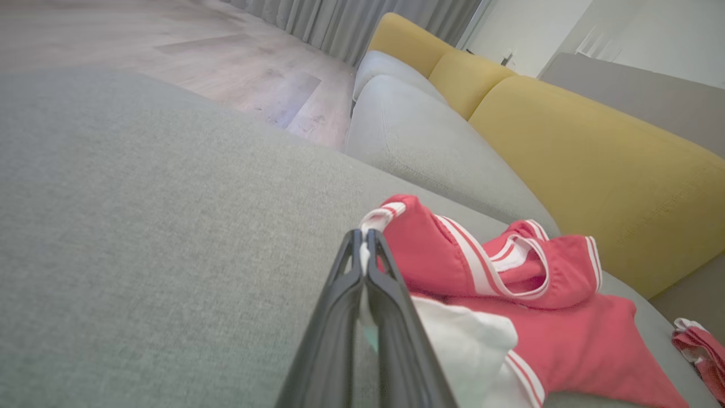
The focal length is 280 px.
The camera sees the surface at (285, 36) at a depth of 2.77m.
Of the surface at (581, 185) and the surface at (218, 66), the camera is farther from the surface at (218, 66).
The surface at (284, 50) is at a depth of 2.30m.
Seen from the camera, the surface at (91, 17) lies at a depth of 1.17m.
